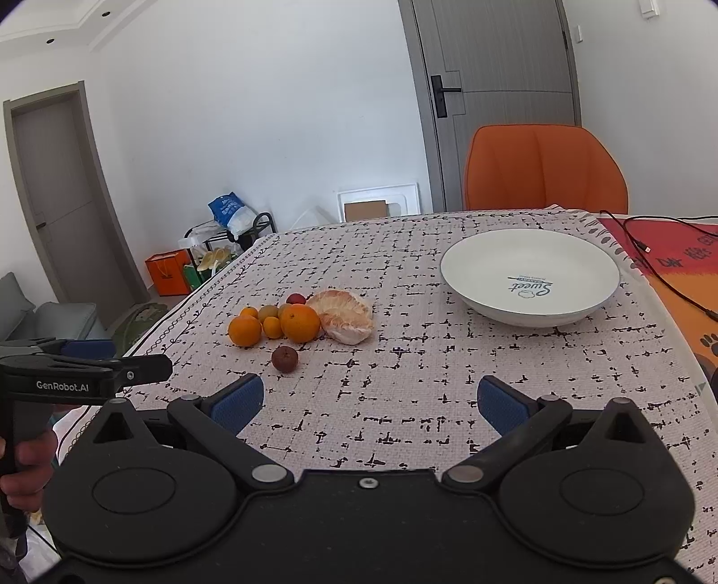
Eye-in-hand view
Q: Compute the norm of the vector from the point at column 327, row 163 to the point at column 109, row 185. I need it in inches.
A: approx. 73.8in
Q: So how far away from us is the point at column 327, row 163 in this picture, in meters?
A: approx. 1.812m
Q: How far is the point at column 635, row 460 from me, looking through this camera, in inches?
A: approx. 1.9in
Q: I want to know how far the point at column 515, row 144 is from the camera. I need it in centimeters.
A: approx. 76.6cm
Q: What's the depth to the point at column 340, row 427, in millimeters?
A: approx. 244mm
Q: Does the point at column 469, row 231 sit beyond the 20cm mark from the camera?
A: yes
